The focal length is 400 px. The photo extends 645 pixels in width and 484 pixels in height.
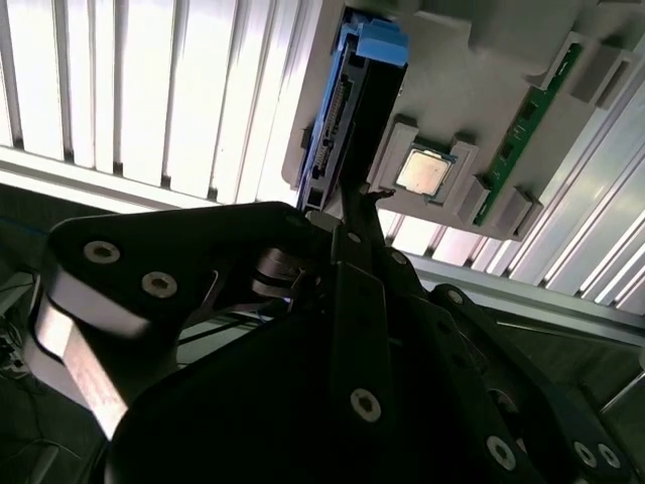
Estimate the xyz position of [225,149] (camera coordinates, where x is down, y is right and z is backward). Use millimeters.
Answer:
(-72, -76, -317)

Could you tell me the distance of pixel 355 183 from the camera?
16.0cm

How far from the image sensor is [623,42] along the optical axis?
0.844 feet

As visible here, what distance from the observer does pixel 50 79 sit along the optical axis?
0.954ft

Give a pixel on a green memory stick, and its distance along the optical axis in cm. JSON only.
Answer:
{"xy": [531, 107], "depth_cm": 27.1}

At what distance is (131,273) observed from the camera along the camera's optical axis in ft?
0.24

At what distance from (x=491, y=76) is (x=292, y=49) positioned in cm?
13.8

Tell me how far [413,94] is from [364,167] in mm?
153

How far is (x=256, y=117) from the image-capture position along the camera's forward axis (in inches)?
11.89

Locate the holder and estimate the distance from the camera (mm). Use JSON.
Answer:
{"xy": [454, 91], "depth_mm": 279}

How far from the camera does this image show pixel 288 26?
0.27 metres

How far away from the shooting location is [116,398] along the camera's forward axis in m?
0.07

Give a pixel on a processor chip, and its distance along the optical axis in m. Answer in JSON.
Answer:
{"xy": [424, 171], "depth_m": 0.299}

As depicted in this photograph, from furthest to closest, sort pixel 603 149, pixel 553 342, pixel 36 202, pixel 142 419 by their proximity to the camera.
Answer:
pixel 553 342 > pixel 36 202 > pixel 603 149 > pixel 142 419

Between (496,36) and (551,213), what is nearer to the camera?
(496,36)

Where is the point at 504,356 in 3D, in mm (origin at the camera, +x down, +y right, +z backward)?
(31, 48, -104)

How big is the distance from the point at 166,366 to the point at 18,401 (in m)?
2.35

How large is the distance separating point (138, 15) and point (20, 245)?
1.49 m

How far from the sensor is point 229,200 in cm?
34.2

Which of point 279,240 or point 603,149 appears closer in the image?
point 279,240
